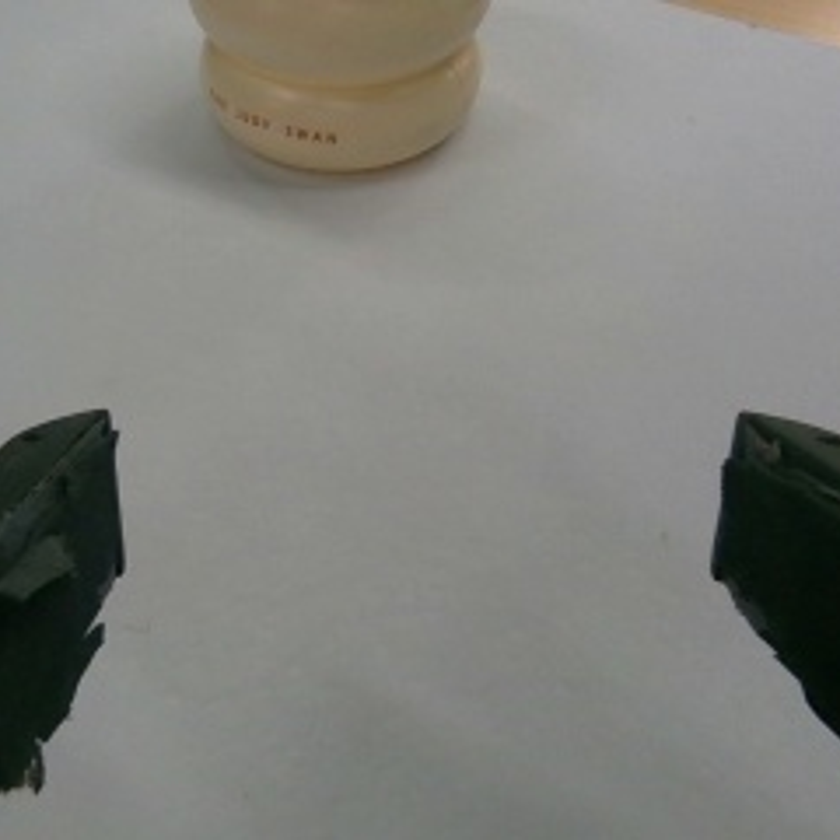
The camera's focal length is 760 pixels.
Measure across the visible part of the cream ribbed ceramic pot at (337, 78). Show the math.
Actual span ≈ 9.3 cm
Opposite edges: (208, 85), (477, 85)
Span in the image = 477 - 208 = 269 px
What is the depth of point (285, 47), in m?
0.228
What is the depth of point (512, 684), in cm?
16.5
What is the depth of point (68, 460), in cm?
8.3
